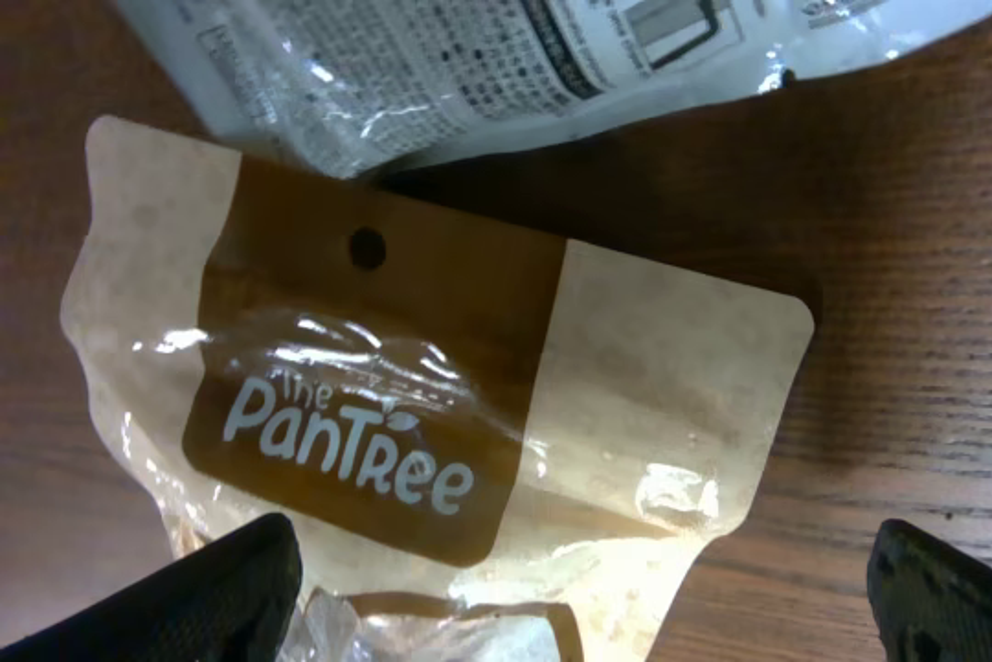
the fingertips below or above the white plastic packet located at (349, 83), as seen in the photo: below
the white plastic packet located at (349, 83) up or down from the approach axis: up
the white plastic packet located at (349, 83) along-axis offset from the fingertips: 4 centimetres
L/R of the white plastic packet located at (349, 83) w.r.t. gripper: left
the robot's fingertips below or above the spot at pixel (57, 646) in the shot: above
